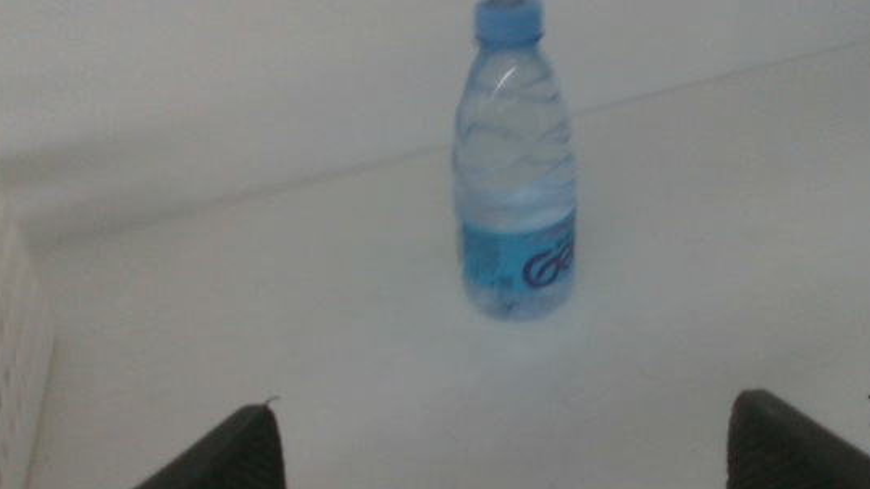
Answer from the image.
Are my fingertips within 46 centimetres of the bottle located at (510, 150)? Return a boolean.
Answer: true
